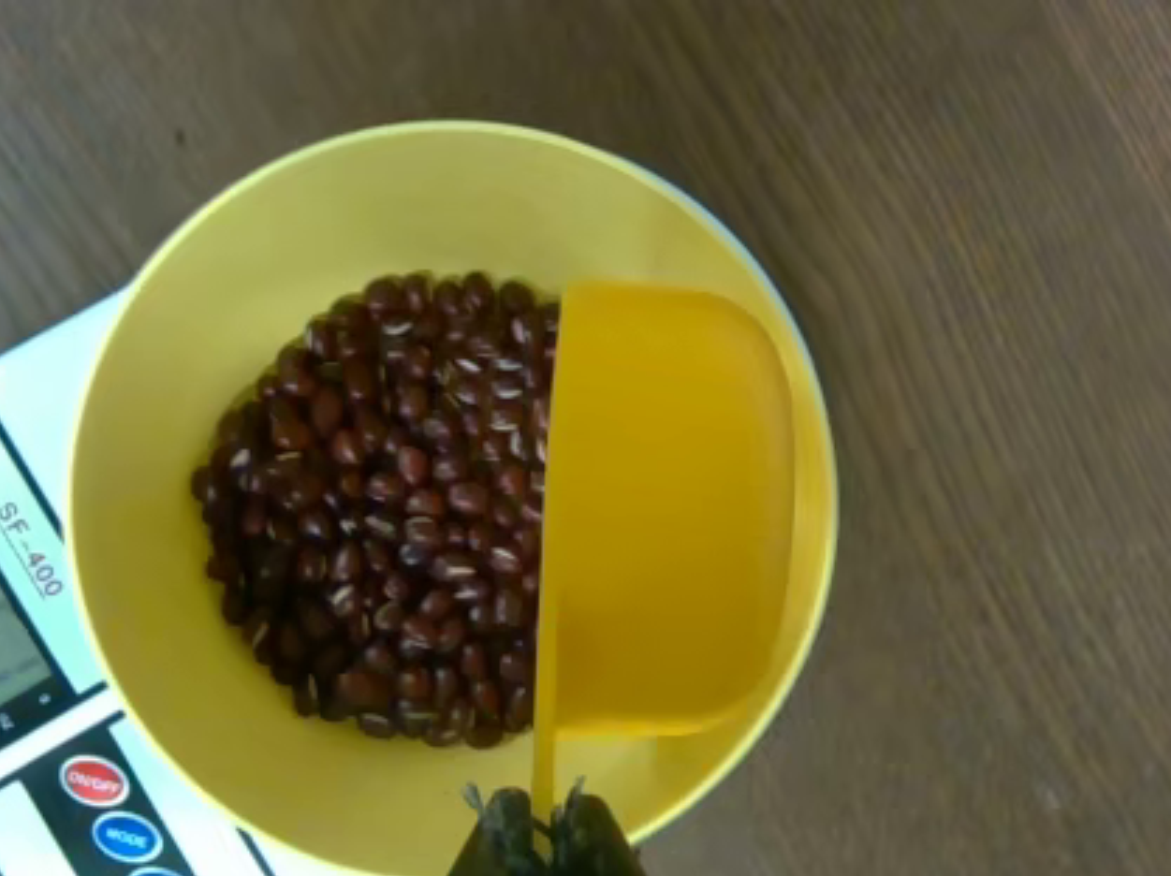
<question>Roughly how long would you say the scoop at 669,419 is, in metres? Answer in a sentence.</question>
<answer>I'd guess 0.054 m.</answer>
<question>Could you tell me the width of the scoop at 669,419, in metres? Tell me briefly.</question>
<answer>Best guess: 0.029 m.</answer>
<question>Measure the small pale yellow bowl at 450,197 to the scoop at 669,419, straight line. Report lengths in metres. Tell me briefly.</question>
<answer>Just about 0.075 m.</answer>
